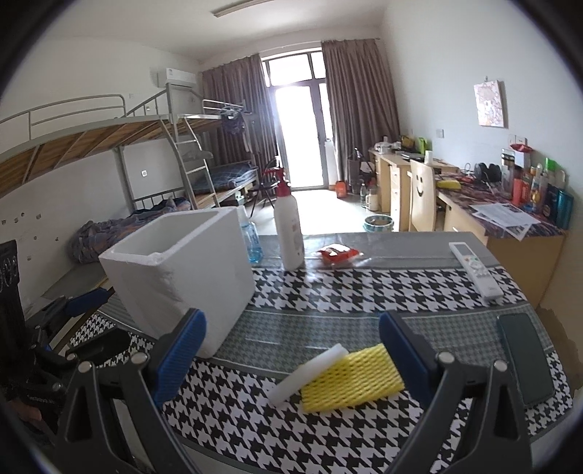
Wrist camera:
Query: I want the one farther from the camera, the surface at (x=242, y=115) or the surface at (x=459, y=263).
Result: surface at (x=242, y=115)
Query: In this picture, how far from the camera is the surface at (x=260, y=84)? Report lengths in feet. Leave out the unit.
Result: 10.1
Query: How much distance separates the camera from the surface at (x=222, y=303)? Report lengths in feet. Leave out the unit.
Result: 1.0
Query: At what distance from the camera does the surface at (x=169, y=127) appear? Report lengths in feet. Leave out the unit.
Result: 6.0
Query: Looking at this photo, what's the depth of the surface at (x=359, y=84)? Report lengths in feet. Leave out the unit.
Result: 9.2
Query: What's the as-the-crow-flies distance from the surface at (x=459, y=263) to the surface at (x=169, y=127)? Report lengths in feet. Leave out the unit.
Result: 8.3
